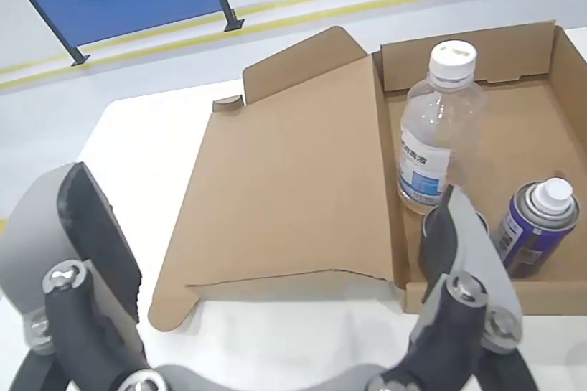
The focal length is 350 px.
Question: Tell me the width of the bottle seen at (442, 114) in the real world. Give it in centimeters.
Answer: 5.8 cm

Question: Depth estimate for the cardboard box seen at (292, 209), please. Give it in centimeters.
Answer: 36.7 cm

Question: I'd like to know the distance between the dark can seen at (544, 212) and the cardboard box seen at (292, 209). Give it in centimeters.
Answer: 21.4 cm

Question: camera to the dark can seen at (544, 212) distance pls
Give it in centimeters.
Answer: 23.3 cm

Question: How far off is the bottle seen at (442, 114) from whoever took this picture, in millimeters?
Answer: 257 mm

